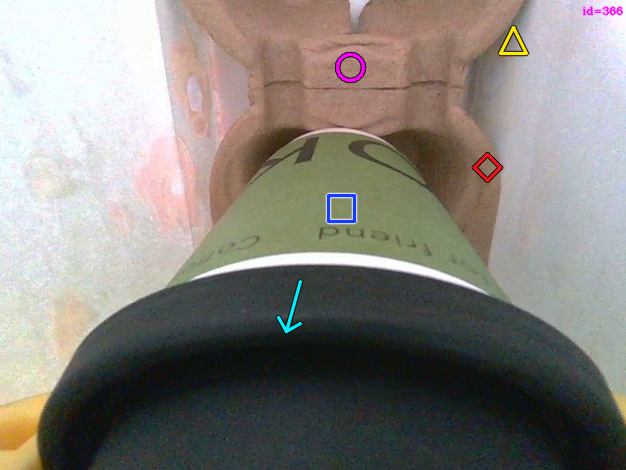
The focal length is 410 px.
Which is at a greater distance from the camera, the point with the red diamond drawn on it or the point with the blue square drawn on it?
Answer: the point with the red diamond drawn on it
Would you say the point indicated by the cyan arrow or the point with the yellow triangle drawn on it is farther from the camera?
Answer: the point with the yellow triangle drawn on it
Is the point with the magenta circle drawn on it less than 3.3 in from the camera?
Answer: no
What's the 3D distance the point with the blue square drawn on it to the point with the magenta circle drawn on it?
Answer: 3.6 in
